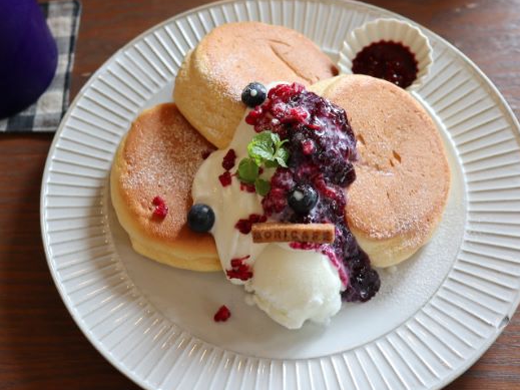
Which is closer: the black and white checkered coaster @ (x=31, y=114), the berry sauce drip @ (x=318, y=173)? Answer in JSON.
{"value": "berry sauce drip"}
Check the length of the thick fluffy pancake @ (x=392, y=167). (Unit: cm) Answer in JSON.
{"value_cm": 9.7}
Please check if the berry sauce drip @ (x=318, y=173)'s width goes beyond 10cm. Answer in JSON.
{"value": false}
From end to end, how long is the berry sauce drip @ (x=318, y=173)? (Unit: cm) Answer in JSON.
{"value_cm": 11.6}
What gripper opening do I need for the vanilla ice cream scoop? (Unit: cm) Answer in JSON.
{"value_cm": 4.7}
